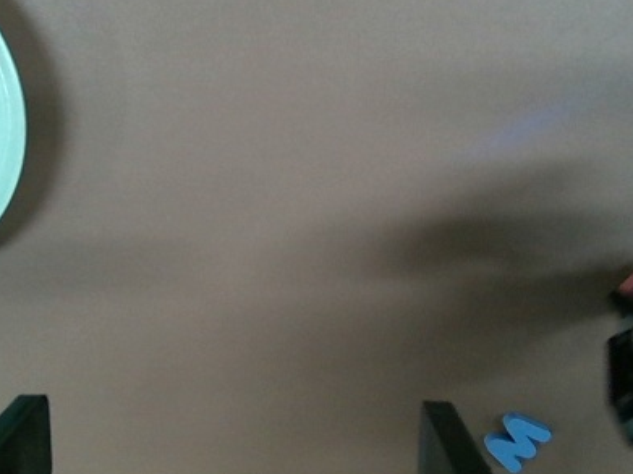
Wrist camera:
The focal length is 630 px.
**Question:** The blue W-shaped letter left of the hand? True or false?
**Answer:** False.

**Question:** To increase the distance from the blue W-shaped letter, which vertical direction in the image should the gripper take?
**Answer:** Up.

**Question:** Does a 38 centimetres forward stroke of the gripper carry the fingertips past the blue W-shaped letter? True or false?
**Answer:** True.

